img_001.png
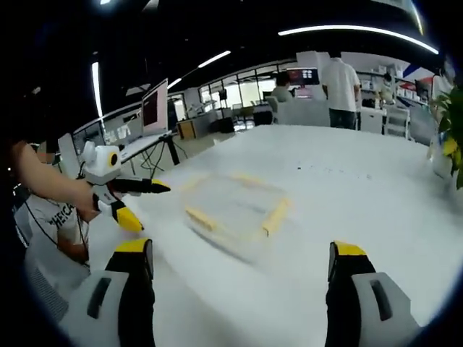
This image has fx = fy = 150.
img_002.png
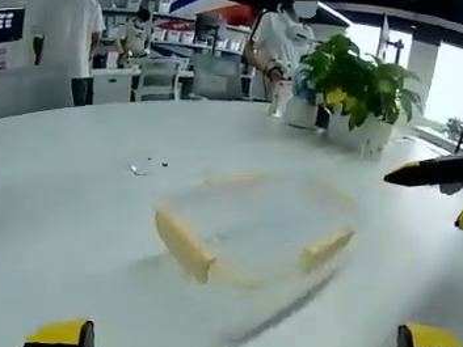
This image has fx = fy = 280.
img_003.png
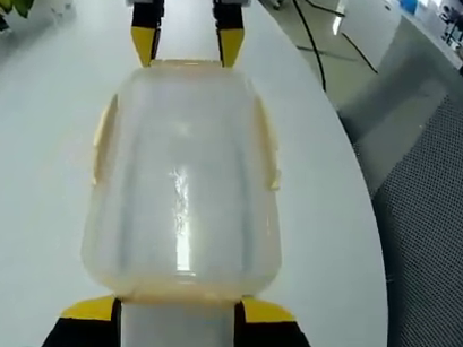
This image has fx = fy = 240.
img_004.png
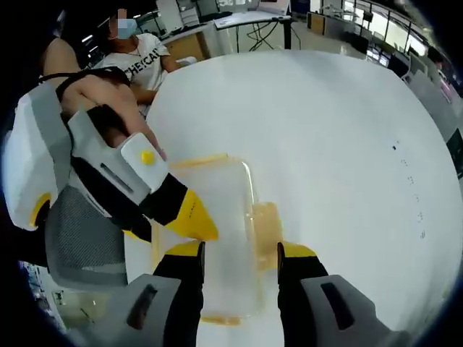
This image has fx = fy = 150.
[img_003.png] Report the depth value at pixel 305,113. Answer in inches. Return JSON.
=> {"value_in": 11.3}
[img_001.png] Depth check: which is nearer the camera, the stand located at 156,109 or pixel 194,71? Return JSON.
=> {"value": "stand located at 156,109"}
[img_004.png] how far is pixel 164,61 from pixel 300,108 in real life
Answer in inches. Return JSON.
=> {"value_in": 30.4}
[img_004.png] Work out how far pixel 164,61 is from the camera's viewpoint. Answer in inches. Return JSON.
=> {"value_in": 23.0}
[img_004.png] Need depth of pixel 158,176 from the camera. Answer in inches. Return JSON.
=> {"value_in": 2.9}
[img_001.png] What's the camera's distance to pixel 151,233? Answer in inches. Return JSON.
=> {"value_in": 11.3}
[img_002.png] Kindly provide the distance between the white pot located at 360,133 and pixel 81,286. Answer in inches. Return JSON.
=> {"value_in": 29.9}
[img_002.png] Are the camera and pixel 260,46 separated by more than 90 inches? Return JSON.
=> {"value": false}
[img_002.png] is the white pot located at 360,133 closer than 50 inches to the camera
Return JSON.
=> {"value": true}
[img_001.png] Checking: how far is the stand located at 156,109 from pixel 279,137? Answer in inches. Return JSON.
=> {"value_in": 24.6}
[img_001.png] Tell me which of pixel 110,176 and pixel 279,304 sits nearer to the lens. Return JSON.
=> {"value": "pixel 279,304"}
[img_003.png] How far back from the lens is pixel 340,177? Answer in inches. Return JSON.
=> {"value_in": 9.7}
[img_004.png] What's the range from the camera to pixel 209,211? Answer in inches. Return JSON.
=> {"value_in": 8.6}
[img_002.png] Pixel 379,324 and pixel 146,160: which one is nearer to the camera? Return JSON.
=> {"value": "pixel 379,324"}
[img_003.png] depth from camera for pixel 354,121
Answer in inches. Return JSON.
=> {"value_in": 11.4}
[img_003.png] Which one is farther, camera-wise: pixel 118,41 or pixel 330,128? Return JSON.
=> {"value": "pixel 118,41"}
